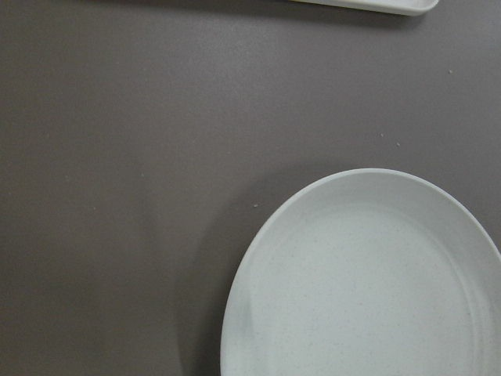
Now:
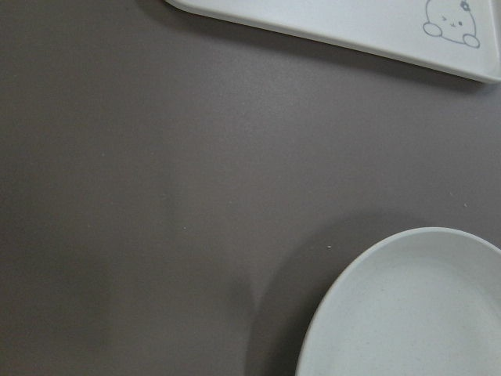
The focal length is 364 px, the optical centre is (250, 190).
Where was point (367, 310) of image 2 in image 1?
[301, 263]
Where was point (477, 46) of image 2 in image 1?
out of view
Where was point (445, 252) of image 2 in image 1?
[377, 194]
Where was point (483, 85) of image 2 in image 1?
[409, 19]
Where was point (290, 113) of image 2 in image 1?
[199, 73]
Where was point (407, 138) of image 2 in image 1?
[330, 83]
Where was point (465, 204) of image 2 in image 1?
[398, 144]
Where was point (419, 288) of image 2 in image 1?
[355, 234]
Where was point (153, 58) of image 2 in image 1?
[36, 31]
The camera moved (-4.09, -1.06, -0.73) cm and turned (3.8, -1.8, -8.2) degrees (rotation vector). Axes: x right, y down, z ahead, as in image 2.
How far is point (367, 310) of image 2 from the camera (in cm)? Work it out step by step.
Same point in image 1: (301, 263)
Lens distortion: small
Corrected for the turn = (301, 263) rotated by (-3.8, 1.8, 8.2) degrees = (301, 296)
Disparity in x = 301 - 367 = -66 px
Pixels from centre = 301 - 250 = 51 px
Depth = (focal length · move right - pixels from centre · move ahead) / disparity = (364 · (-4.09) - 51 · (-0.73)) / (-66) = (-1488.76 - (-37.23)) / (-66) = -1451.53 / (-66) = 22.0 cm
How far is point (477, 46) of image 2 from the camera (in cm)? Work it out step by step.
Same point in image 1: out of view, so can't triangulate
Depth ≈ 29.4 cm
